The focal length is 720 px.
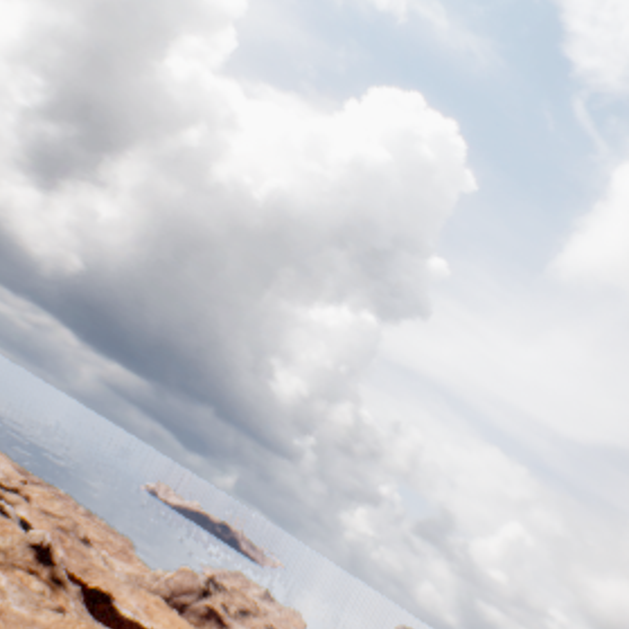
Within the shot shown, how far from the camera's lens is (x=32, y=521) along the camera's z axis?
74.4 meters

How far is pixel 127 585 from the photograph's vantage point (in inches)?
3391

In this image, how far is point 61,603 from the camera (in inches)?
2489

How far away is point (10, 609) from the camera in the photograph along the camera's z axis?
51.0 meters
